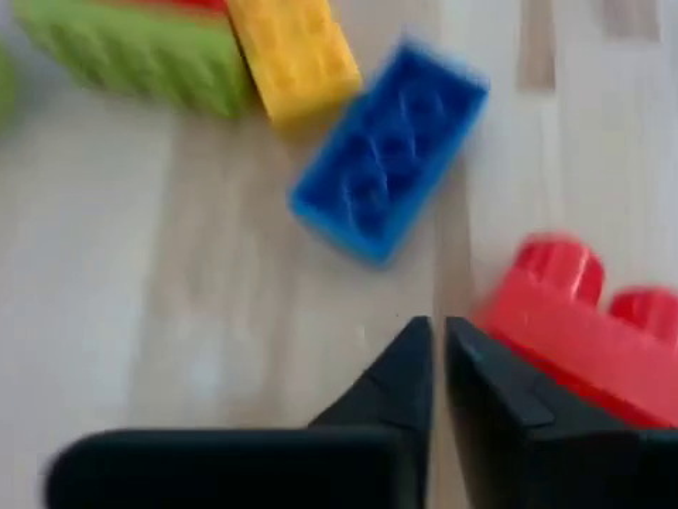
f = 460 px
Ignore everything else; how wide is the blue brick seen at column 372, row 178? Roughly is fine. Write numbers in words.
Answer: Thirty-four millimetres
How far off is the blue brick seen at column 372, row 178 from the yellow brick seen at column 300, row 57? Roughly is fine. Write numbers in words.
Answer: Forty-five millimetres
